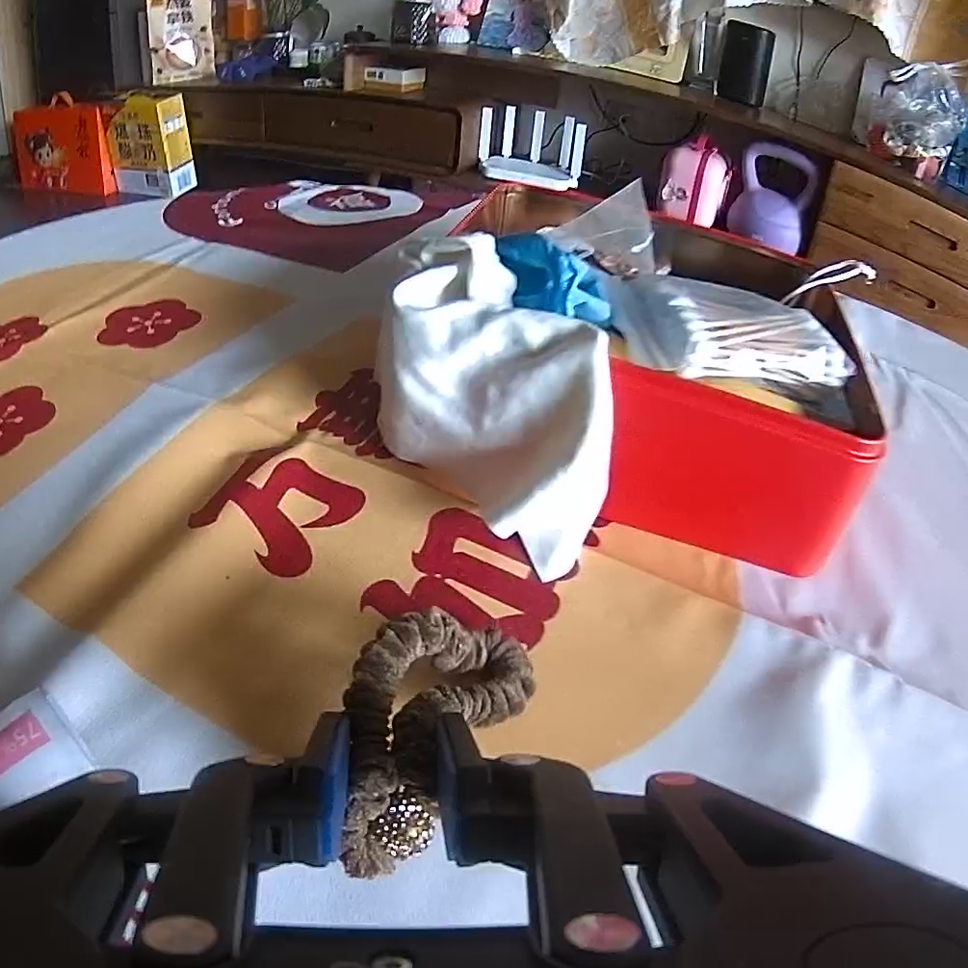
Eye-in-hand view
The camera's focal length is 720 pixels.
Suppose someone pokes the wooden sideboard near (x=957, y=267) so it slides left in the picture; does it go toward the centre or away from the centre of the frame?
toward the centre
Suppose a toy car drives from the wooden sideboard near (x=957, y=267) straight to the photo's left side. Does it have to cross the middle of the photo?
yes
